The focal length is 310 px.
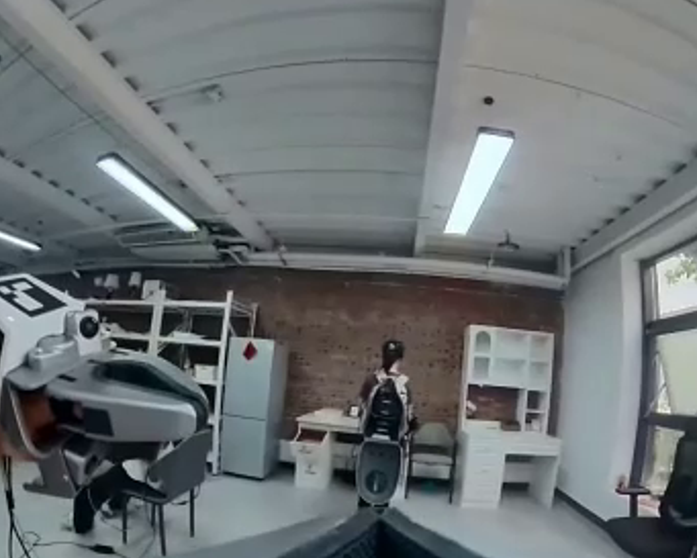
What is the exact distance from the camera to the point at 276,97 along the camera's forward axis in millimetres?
1969

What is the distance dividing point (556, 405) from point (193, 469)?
3.878 metres

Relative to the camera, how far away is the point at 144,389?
0.601ft

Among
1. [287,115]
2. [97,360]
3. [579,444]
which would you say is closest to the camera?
[97,360]

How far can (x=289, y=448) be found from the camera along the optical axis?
3.402 meters

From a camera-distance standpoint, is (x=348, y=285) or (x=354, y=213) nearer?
(x=354, y=213)

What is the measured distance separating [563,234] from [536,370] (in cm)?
157.3

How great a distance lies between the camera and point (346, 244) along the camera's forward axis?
4231 millimetres

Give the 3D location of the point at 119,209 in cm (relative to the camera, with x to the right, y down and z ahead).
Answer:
(-279.0, -97.9, 348.7)

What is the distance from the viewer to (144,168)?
2.745 m

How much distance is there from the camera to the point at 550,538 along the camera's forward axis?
5.321 ft

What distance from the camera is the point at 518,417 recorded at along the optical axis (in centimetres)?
299.2

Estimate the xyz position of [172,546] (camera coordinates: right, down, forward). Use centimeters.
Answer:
(-125.3, 168.6, 142.7)

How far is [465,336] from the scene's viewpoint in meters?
3.559

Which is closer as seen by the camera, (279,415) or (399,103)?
(399,103)

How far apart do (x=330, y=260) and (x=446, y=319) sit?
157.4 centimetres

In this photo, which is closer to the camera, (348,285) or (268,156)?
(268,156)

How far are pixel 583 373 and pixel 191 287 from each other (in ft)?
17.035

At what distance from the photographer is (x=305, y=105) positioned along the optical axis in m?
2.026

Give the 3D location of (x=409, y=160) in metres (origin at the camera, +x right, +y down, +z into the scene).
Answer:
(0.468, -0.954, 2.460)

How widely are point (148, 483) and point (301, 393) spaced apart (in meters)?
2.300

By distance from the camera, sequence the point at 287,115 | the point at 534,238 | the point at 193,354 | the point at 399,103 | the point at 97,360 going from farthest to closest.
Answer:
the point at 193,354, the point at 534,238, the point at 287,115, the point at 399,103, the point at 97,360

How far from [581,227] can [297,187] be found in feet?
9.445
